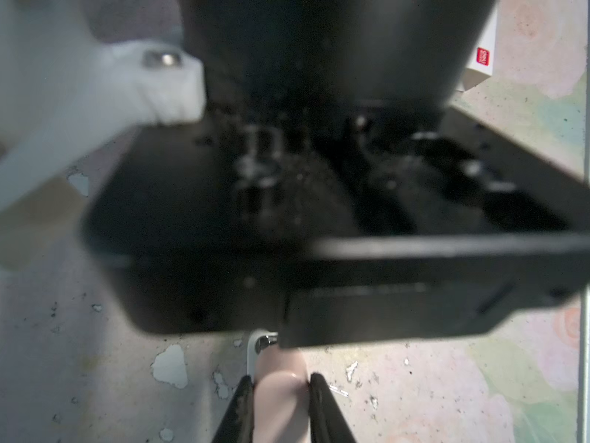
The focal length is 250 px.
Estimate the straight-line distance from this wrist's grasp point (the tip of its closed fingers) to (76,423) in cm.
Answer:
11.0

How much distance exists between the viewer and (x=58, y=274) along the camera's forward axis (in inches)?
4.57

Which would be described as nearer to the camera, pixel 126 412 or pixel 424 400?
pixel 126 412

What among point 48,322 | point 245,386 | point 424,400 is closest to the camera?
point 245,386

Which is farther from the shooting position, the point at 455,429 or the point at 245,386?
the point at 455,429

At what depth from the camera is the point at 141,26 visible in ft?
0.452

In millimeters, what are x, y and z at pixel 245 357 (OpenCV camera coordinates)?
(-27, 68, 127)

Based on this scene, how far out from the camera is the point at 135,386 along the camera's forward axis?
0.380 ft

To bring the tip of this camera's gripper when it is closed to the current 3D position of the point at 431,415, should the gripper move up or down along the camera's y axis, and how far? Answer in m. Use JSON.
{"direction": "down", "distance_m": 0.047}

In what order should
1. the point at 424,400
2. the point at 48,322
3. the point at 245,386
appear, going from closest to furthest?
1. the point at 245,386
2. the point at 48,322
3. the point at 424,400

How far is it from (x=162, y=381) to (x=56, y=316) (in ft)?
0.199

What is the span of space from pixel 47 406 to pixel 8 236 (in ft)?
0.362

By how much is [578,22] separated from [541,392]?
228mm

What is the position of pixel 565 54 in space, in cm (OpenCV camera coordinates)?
(17.8, -10.3, 18.6)

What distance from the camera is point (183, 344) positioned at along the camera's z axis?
0.122m

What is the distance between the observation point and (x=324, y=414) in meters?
0.069

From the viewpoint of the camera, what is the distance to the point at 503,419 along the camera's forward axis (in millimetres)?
150

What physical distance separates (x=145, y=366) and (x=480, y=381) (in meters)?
0.192

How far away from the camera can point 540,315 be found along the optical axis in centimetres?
16.2

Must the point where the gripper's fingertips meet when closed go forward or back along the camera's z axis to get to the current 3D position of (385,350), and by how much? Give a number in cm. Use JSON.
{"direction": "forward", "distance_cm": 5.1}

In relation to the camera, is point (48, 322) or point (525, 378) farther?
point (525, 378)

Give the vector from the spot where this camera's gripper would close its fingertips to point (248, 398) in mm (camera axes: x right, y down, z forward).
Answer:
(-9, -5, -14)

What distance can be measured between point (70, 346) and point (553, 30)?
0.340m

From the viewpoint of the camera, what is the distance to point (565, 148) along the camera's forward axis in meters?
0.178

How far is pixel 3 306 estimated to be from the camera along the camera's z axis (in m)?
0.110

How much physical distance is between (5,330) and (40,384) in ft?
0.099

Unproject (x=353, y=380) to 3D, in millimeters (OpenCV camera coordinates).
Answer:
(33, 84, 136)
